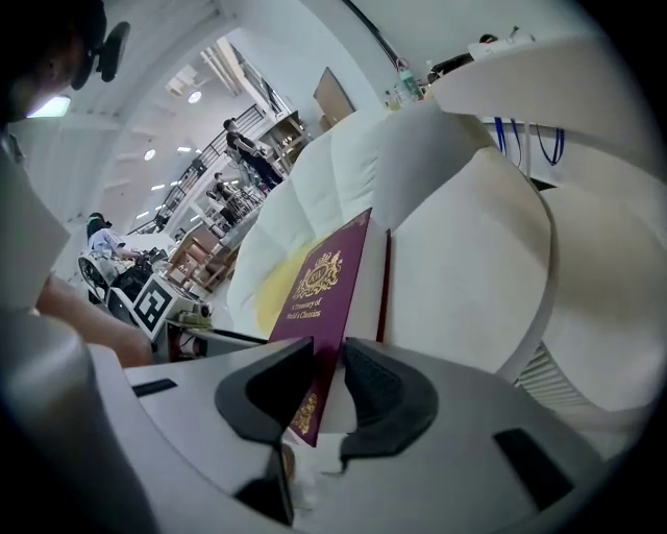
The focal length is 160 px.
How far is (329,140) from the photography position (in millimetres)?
462

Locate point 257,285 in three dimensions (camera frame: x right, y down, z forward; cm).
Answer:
(-27.4, 8.4, 54.8)

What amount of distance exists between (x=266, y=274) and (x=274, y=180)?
2.440 meters

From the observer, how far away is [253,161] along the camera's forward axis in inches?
83.81

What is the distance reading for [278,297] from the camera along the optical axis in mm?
442

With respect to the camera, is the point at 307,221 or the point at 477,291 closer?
the point at 477,291

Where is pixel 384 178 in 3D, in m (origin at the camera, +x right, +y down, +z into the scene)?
(0.109, -0.176, 0.300)

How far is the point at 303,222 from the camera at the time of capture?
60.0 cm

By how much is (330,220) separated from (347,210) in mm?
80

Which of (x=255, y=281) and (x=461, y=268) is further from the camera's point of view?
(x=255, y=281)

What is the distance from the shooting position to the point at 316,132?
170.8 centimetres

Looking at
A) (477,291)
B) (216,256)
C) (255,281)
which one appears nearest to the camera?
(477,291)

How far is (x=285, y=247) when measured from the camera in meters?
0.628

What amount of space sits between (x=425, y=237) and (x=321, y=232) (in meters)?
0.445

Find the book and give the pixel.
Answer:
[322, 288]

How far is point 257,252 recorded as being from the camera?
0.628 meters

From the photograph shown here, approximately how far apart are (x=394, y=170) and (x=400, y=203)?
77 mm

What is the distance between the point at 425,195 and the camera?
0.186m
